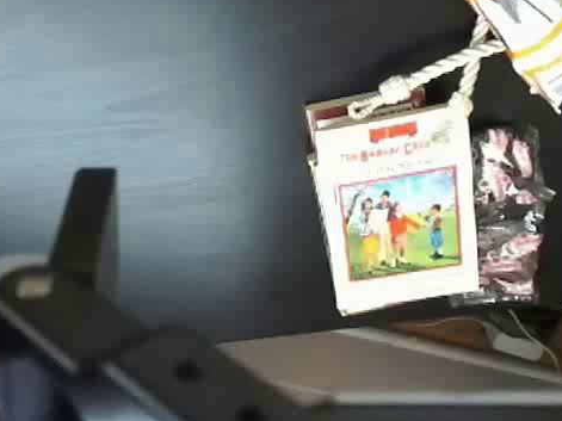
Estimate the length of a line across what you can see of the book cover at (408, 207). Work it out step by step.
Actual span ≈ 13.4 cm
Edge pixels: (323, 222), (471, 196)
Apparent span = √((471 − 323)² + (222 − 196)²) = 150 px
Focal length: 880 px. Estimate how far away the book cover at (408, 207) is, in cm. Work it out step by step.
Distance from the camera = focal length × actual span ÷ apparent span = 880 × 13.4 ÷ 150 = 78.6 cm
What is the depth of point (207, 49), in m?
0.774
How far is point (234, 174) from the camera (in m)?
0.825
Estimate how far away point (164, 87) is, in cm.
78.8
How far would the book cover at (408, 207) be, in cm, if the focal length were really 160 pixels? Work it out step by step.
Distance from the camera = focal length × actual span ÷ apparent span = 160 × 13.4 ÷ 150 = 14.3 cm
